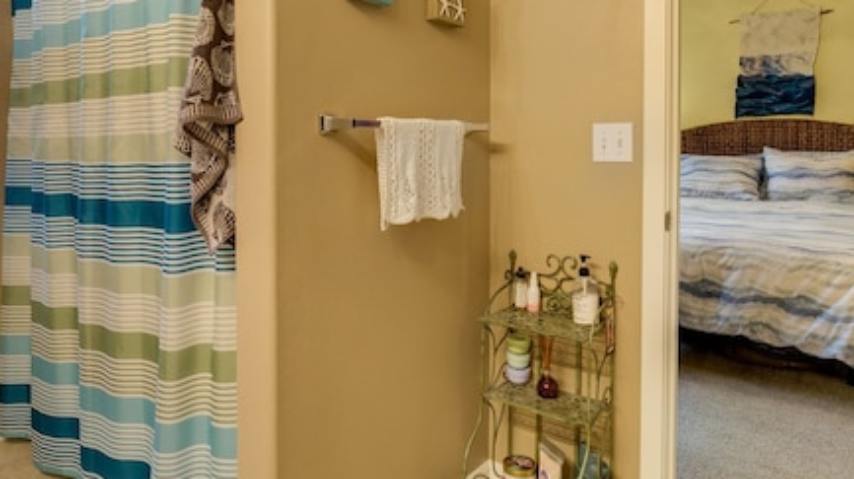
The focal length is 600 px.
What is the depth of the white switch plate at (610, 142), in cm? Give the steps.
Edge pixels: (591, 142), (633, 142)
True size: about 12.4 cm
Size in the image = 633 - 591 = 42 px
Depth = focal length * true size / size in the image = 600 * 12.4 / 42 = 177.1 cm
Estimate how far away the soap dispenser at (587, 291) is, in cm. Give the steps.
Edge pixels: (585, 255), (585, 326)
True size: about 19.9 cm
Size in the image = 326 - 255 = 71 px
Depth = focal length * true size / size in the image = 600 * 19.9 / 71 = 168.2 cm
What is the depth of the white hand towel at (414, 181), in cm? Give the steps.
Edge pixels: (419, 118), (419, 221)
True size: about 27.1 cm
Size in the image = 221 - 118 = 103 px
Depth = focal length * true size / size in the image = 600 * 27.1 / 103 = 157.9 cm
